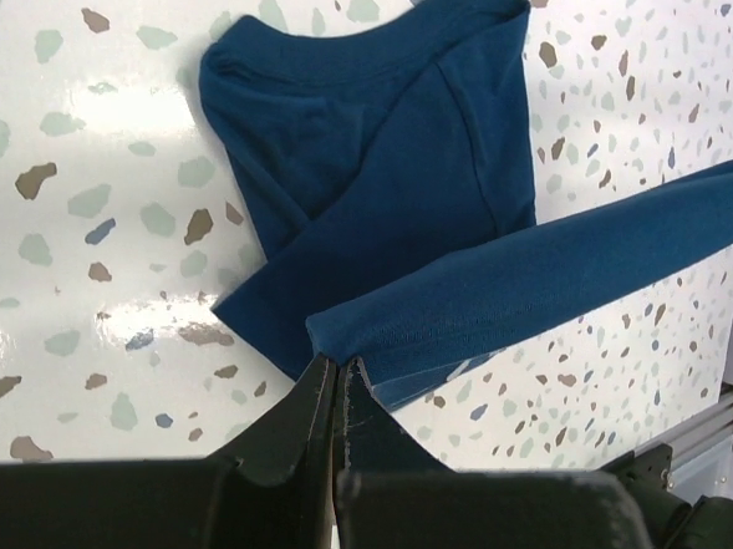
viewer distance to pixel (x=683, y=147) (millimetres):
489
further back: pixel (x=535, y=217) or pixel (x=646, y=161):
pixel (x=646, y=161)
closest to lens, pixel (x=500, y=174) or pixel (x=126, y=366):
pixel (x=126, y=366)
pixel (x=646, y=161) ↔ pixel (x=126, y=366) distance (millimetres):
469
